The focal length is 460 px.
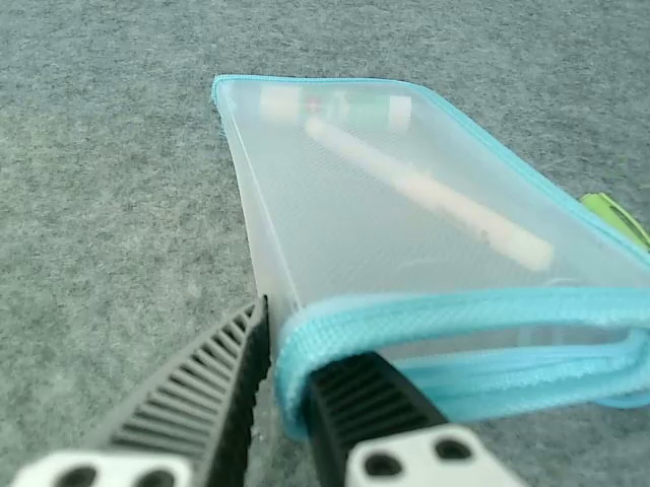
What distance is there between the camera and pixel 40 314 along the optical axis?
0.191 metres

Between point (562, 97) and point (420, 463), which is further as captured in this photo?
point (562, 97)

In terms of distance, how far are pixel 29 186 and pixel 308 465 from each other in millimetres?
185

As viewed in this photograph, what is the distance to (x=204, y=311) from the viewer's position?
193mm

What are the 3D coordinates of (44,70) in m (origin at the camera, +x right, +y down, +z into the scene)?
(-0.165, -0.103, 0.270)

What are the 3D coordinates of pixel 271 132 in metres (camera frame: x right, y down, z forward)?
(-0.028, -0.060, 0.241)

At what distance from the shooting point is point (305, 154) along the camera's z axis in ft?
0.760

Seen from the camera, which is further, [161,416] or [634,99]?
[634,99]

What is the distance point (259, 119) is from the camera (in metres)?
0.247

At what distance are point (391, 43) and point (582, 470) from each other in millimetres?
265

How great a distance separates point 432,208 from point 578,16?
0.230 m

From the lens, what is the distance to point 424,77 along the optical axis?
0.957ft

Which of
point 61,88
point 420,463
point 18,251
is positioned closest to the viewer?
point 420,463

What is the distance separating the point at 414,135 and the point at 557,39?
6.01 inches

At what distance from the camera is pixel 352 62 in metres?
0.297

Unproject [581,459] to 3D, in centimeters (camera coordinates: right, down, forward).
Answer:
(9.3, 7.8, 16.7)

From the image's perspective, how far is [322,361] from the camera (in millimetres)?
96

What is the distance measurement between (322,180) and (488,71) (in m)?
0.150

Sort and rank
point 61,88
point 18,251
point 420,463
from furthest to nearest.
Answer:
point 61,88 > point 18,251 > point 420,463

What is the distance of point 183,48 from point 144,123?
0.245 ft

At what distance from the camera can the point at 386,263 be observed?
194 mm

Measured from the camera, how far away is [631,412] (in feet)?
0.580
